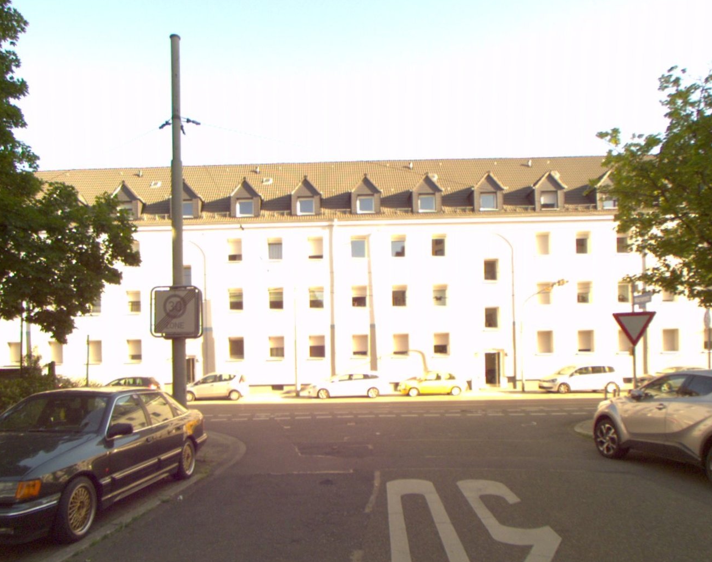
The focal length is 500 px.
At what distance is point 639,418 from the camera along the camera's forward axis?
774 centimetres

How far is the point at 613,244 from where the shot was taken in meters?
33.4

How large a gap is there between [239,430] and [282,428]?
3.94 ft

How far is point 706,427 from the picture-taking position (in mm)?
6432

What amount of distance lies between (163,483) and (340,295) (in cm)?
2563

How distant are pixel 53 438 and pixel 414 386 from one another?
941 inches

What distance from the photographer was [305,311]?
31.1m

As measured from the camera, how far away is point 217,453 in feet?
32.0

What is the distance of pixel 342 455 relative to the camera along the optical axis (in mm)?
9427

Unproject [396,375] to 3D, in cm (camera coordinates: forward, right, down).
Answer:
(3099, 245, 593)

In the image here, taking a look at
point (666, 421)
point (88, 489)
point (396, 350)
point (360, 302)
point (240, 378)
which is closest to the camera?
point (88, 489)

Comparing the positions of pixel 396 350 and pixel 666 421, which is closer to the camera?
pixel 666 421

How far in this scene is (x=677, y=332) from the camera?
33046 mm

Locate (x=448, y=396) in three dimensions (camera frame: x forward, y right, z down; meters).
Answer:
(27.51, 5.01, 6.44)

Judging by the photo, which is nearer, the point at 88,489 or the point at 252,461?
the point at 88,489

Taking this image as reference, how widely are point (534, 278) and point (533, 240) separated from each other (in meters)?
2.33

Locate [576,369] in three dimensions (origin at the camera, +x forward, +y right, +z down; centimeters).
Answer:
(2844, 1208, 503)

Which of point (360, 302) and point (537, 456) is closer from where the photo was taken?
point (537, 456)

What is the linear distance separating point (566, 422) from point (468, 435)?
4.45 meters

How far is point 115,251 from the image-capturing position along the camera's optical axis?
9.68m

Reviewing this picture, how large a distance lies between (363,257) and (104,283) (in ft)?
93.0

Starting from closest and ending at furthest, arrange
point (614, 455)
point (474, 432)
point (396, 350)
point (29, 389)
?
point (614, 455) → point (29, 389) → point (474, 432) → point (396, 350)

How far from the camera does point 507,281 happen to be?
3259 cm
